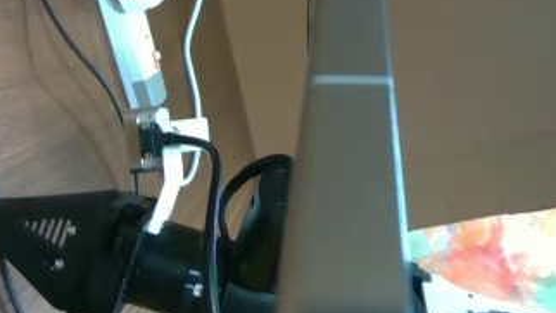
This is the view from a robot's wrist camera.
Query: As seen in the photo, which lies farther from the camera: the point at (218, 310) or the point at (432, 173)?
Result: point at (432, 173)
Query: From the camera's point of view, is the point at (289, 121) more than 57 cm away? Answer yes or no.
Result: yes
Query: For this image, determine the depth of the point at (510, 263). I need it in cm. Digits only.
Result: 257.3
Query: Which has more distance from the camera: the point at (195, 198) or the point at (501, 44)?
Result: point at (501, 44)
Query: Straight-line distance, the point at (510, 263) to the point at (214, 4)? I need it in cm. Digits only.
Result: 217.8
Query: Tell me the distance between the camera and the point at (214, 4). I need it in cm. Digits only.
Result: 91.7
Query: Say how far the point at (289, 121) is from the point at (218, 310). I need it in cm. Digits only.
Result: 68.7
